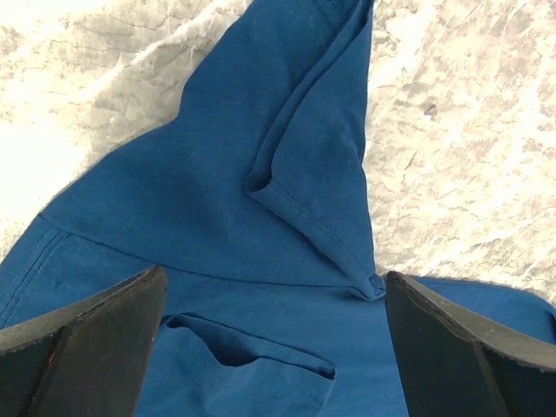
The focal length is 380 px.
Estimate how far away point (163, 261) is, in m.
0.213
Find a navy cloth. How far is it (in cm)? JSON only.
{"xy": [242, 196], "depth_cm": 21.2}
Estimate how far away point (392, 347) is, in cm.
33.0
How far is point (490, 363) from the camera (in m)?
0.072
